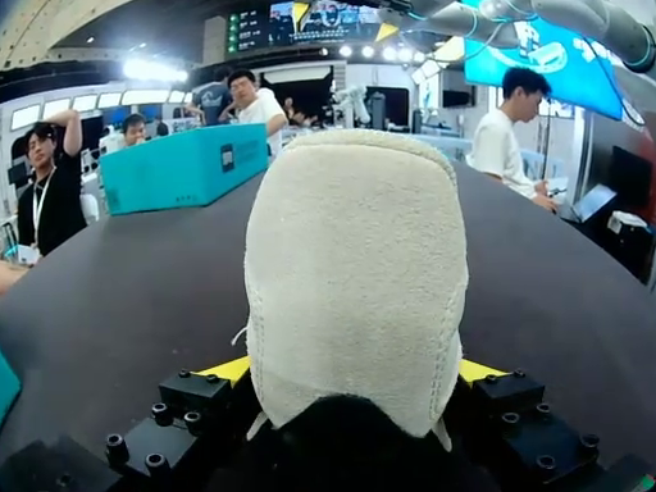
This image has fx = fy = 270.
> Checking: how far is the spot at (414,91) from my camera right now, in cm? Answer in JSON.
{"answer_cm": 467.4}
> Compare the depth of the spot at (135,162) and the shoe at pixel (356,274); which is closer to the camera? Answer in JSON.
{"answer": "shoe at pixel (356,274)"}
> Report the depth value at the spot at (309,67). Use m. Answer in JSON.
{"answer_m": 4.841}
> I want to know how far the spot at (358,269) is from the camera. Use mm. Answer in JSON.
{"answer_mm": 61}
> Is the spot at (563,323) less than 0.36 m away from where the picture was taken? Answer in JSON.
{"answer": true}
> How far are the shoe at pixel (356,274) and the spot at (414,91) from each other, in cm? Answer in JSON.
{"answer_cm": 584.6}
